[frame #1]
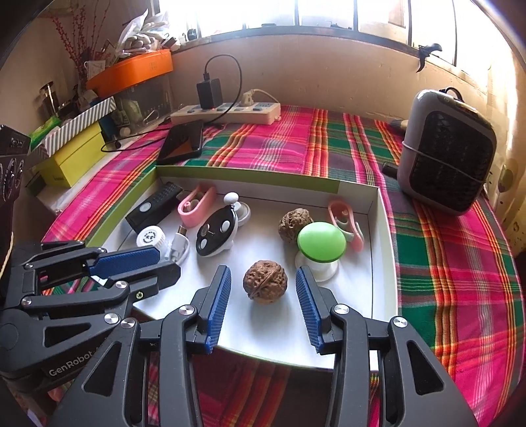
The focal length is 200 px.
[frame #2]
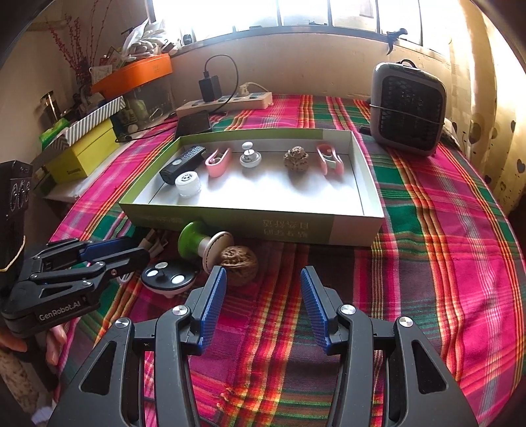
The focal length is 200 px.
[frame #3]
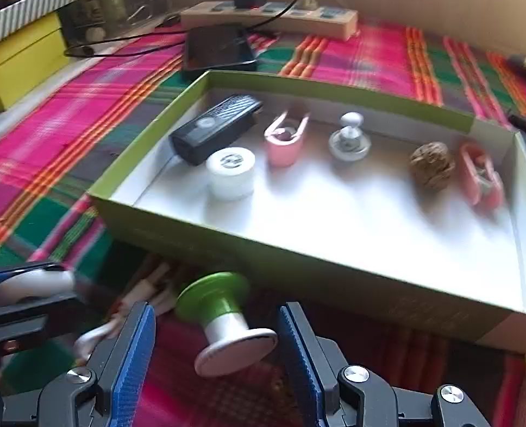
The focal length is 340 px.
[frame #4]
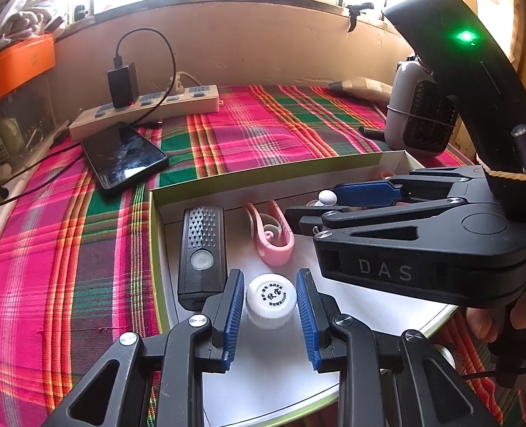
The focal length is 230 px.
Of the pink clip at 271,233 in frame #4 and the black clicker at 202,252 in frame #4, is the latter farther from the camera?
Nope.
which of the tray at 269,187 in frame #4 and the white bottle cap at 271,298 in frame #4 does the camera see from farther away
tray
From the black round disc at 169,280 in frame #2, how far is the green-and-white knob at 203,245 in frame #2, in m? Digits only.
0.037
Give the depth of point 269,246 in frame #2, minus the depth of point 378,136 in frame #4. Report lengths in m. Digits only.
-0.138
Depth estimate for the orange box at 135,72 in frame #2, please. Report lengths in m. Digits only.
0.358
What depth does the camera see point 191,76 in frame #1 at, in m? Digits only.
0.460
